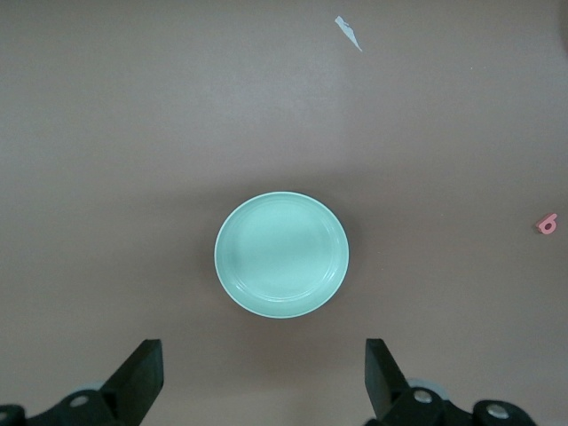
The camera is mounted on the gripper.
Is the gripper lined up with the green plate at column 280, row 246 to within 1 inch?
Yes.
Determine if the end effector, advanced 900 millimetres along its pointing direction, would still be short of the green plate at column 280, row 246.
No.
